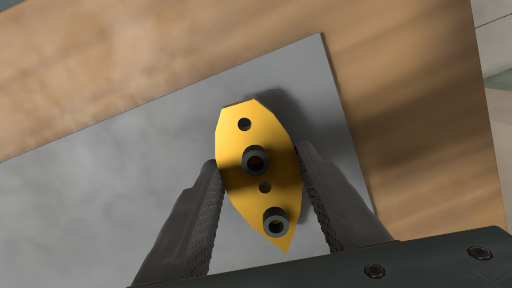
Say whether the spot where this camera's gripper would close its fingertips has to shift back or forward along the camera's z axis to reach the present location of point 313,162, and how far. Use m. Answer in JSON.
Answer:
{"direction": "back", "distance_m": 0.047}

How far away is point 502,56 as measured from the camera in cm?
104.8

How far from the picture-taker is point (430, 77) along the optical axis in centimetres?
22.4

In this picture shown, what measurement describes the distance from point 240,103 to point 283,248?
115 mm

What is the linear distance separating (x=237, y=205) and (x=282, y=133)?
62 mm

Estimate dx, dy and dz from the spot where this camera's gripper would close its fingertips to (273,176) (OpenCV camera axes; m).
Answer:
(0.010, 0.007, -0.010)

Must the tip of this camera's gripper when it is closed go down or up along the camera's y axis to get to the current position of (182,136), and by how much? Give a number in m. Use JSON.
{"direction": "up", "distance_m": 0.022}

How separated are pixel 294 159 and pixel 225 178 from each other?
1.96 inches

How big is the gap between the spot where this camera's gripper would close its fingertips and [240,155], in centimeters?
2.1

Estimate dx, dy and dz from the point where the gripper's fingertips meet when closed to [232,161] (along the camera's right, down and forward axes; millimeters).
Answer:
(-19, -4, -14)

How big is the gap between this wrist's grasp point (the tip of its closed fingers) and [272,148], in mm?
22

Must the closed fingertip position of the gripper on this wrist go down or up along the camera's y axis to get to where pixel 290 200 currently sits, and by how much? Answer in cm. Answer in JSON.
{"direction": "down", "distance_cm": 2.5}

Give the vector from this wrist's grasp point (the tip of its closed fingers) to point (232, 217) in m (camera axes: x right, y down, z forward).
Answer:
(-0.023, 0.049, 0.041)

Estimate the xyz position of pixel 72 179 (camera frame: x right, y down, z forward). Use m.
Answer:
(-0.153, 0.030, 0.236)

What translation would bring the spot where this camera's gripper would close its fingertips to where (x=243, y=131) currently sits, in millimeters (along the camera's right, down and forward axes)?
(-11, -24, -20)

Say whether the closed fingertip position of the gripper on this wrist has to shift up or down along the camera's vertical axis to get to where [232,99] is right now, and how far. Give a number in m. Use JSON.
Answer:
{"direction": "up", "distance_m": 0.050}

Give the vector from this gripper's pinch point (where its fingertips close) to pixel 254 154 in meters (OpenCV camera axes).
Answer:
(-0.004, -0.009, -0.028)

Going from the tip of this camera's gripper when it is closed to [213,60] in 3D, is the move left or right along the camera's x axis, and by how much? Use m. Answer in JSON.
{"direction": "left", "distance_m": 0.035}

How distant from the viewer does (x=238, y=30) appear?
0.695ft

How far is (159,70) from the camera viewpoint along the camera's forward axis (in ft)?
0.72
